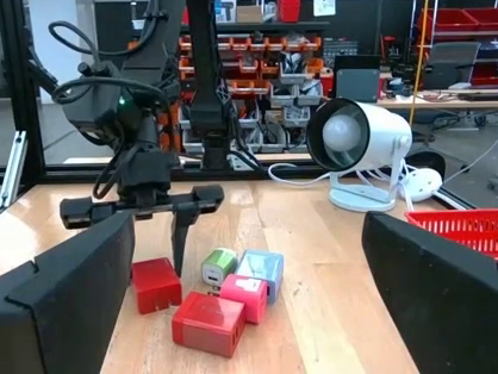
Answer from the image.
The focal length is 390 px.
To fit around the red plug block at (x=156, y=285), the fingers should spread 0.04 m.
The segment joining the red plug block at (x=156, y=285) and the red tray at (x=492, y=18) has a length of 4.52 m.
